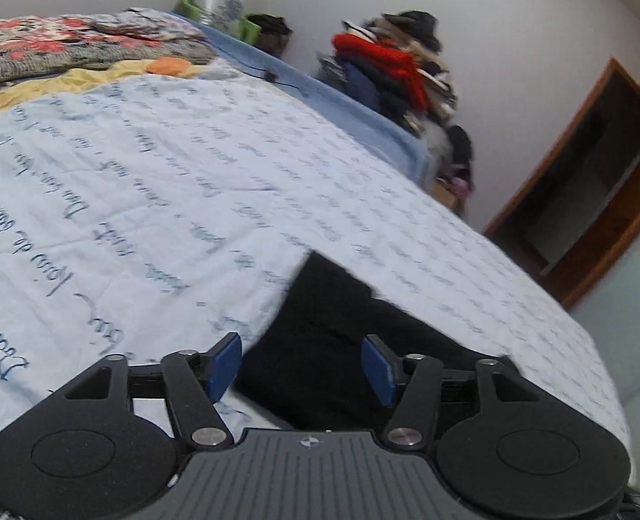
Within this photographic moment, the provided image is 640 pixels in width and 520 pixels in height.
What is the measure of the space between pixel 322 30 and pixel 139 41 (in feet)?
6.81

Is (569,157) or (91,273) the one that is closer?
(91,273)

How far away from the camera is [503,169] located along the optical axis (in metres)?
2.24

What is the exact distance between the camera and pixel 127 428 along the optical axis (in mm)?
55

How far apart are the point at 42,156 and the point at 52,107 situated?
144 mm

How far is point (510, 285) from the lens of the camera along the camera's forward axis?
0.64 metres

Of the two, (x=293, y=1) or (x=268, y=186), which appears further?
(x=293, y=1)

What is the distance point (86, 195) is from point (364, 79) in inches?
72.26

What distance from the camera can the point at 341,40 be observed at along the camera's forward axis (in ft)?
5.99

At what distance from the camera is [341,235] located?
17.01 inches

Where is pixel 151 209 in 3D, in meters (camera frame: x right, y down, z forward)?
(-0.162, -0.049, 0.289)

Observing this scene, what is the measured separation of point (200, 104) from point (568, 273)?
105.29 inches

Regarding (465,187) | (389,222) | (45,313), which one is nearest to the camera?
(45,313)

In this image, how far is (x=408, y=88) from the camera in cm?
176.0

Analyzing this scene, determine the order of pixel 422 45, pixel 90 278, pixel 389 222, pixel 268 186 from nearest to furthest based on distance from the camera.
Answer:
1. pixel 90 278
2. pixel 268 186
3. pixel 389 222
4. pixel 422 45

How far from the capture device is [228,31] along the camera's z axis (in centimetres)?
180.4

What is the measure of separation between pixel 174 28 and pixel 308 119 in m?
0.65

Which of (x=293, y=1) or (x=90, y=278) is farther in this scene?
(x=293, y=1)

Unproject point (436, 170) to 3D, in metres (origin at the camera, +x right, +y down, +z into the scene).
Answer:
(0.784, -0.596, 2.077)

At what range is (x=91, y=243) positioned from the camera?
22.4cm

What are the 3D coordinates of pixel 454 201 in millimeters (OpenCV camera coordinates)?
(940, -405, 2171)

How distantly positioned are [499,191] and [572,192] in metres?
1.58

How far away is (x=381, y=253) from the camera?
1.482ft
